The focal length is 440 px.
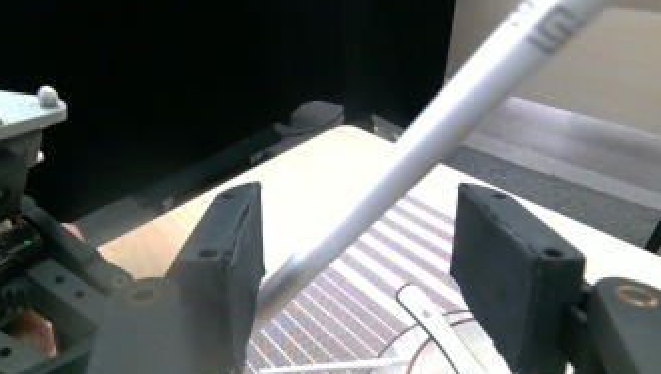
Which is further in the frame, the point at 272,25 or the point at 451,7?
the point at 272,25

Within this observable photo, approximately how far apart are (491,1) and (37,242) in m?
1.618

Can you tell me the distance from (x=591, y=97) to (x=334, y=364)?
1.432 meters

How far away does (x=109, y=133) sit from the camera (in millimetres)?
1259

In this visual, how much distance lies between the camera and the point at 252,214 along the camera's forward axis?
95 millimetres

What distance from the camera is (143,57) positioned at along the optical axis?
1.231 meters

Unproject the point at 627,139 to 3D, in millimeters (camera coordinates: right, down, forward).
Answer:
(1174, -186, 1740)

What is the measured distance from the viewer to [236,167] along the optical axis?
1664 mm

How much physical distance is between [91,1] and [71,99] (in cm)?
26.0

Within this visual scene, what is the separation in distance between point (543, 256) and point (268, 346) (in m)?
0.313

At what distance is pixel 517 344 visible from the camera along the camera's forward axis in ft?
0.252

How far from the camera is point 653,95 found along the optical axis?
1278 millimetres

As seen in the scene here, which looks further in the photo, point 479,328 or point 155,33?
point 155,33

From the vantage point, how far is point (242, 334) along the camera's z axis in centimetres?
8.3

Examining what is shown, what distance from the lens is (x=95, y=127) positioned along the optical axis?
122.4 centimetres

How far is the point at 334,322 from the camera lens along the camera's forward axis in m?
0.363

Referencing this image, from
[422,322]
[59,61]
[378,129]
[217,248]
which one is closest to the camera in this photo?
[217,248]

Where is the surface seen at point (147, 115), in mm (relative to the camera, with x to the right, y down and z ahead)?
(-559, -218, 1318)

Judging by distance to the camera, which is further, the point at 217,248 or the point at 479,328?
the point at 479,328

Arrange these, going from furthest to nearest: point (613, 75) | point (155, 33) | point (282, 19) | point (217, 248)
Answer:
1. point (282, 19)
2. point (613, 75)
3. point (155, 33)
4. point (217, 248)

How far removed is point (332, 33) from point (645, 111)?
105.8 centimetres

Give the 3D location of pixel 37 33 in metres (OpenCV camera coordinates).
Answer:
(-0.709, -0.372, 1.031)

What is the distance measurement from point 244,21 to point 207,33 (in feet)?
0.441
